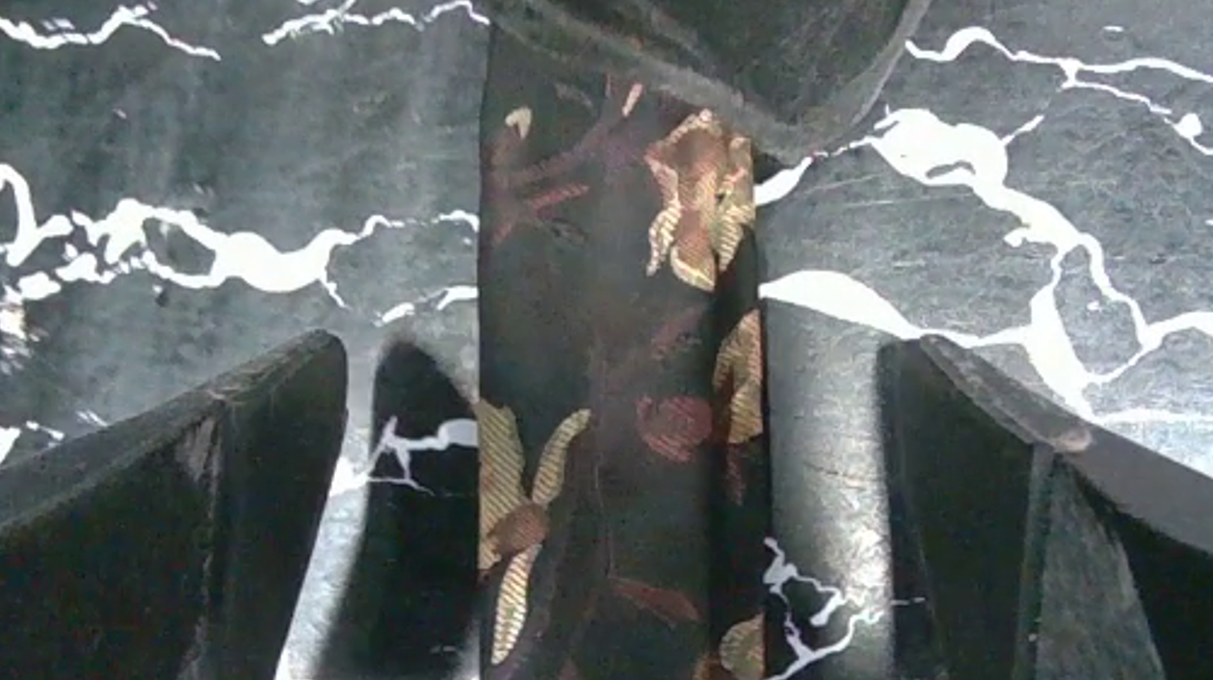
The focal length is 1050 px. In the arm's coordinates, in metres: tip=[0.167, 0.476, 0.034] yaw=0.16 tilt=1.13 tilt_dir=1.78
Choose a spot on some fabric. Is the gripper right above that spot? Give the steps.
Fabric: pixel (621, 415)
Where the gripper would land: (614, 355)
Gap right in the image ≈ 0.002 m
Gap up in the image ≈ -0.009 m
Image right, in the arm's axes = (cos(yaw), sin(yaw)) = (cos(0.16), sin(0.16)) = (0.987, 0.159)
Image up, in the arm's axes = (-sin(yaw), cos(yaw)) = (-0.159, 0.987)
Move = gap right × image right + gap up × image up = 0.002 × (0.987, 0.159) + (-0.009) × (-0.159, 0.987) = (0.003, -0.009) m
Goal = tip + move = (0.167, 0.476) + (0.003, -0.009) = (0.170, 0.467) m
Distance to move = √(0.003² + (-0.009)²) = 0.009 m
Lined up (within 0.02 m)? 0.009 < 0.02, so yes
